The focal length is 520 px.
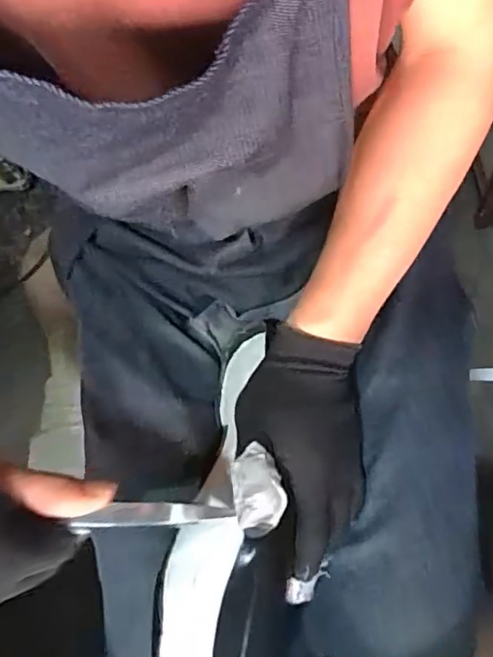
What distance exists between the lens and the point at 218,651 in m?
0.29

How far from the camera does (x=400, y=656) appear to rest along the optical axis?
13.50 inches

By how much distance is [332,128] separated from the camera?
11.69 inches

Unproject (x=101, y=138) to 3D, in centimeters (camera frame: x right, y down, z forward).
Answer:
(-5.2, -7.3, 20.7)

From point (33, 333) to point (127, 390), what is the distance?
0.98 metres

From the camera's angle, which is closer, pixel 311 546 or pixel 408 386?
pixel 311 546

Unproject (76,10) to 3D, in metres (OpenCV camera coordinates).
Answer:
(-0.066, -0.130, 0.221)

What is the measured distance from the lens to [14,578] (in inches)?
11.26

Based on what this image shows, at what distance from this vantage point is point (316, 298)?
34.5 centimetres

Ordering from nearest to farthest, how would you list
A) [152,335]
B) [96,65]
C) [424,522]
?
[96,65] < [424,522] < [152,335]

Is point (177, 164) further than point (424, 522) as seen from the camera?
No

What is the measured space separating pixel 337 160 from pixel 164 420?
227 mm

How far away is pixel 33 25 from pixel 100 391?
0.27 metres

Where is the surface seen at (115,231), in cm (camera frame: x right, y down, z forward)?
(-10.1, -8.1, 45.0)

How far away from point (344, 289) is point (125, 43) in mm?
183

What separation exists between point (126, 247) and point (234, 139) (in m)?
0.21

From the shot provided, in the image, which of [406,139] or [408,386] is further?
[408,386]

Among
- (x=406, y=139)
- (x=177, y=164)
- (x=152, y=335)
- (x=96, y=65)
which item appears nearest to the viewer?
(x=96, y=65)

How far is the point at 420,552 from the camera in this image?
1.138ft

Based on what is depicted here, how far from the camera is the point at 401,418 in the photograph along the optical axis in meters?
0.38

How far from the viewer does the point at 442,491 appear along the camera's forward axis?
14.05 inches

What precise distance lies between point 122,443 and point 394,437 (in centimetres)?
19.8

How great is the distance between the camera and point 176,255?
0.43m
